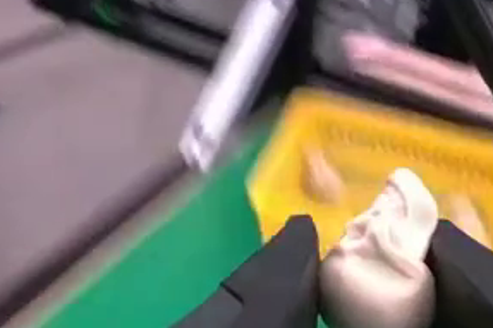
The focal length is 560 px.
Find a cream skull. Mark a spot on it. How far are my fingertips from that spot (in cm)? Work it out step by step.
Where the fingertips would meet: at (372, 242), depth ≈ 10.9 cm
Cream skull: at (383, 287), depth ≈ 8.5 cm
Forward = object depth − fingertip depth = 8.5 − 10.9 = -2.4 cm
Right of the fingertips ≈ 0.0 cm
Down from the fingertips ≈ 0.3 cm
Straight-line distance = √(forward² + right² + down²) = √((-2.4)² + 0.0² + 0.3²) = 2.4 cm
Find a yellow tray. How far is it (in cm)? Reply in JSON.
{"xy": [407, 143], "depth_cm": 36.1}
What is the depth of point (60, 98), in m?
1.822
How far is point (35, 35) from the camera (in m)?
2.159
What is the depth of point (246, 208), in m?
0.362
